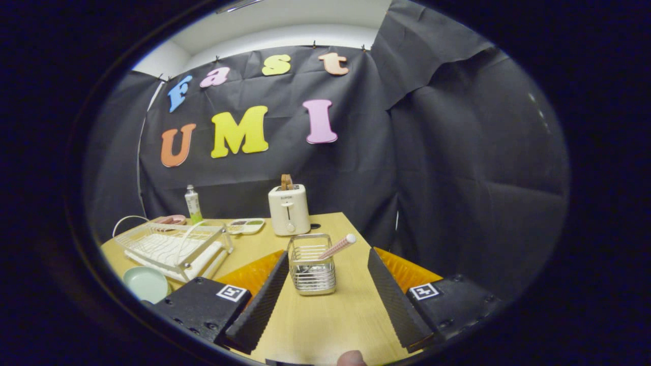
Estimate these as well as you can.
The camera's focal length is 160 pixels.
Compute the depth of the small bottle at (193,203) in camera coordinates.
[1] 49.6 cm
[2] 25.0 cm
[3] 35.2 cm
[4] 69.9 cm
[1] 49.6 cm
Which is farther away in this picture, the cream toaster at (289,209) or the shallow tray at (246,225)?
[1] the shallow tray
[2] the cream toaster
[1] the shallow tray
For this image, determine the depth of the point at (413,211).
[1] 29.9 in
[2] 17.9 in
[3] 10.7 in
[1] 29.9 in
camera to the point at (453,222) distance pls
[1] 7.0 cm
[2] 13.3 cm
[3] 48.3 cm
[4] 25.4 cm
[3] 48.3 cm
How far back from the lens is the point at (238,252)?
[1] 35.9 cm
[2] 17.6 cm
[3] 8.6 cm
[1] 35.9 cm
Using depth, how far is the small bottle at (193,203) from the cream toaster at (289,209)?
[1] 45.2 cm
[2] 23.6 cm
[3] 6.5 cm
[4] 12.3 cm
[1] 45.2 cm
